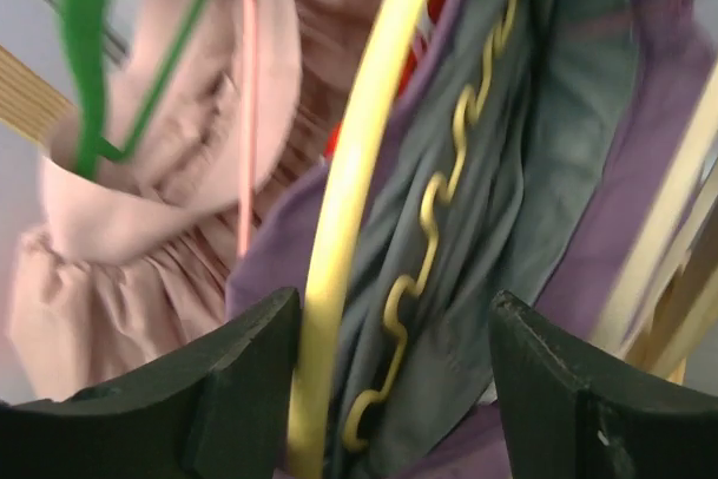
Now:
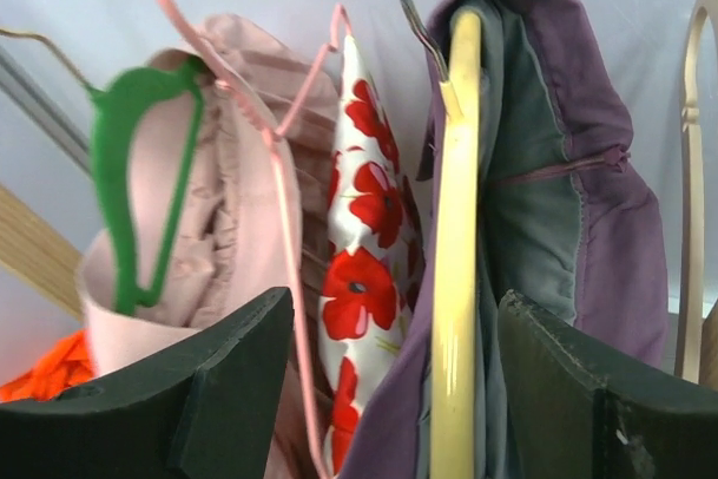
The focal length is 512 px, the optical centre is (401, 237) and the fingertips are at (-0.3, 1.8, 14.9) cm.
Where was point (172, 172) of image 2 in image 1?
[170, 29]
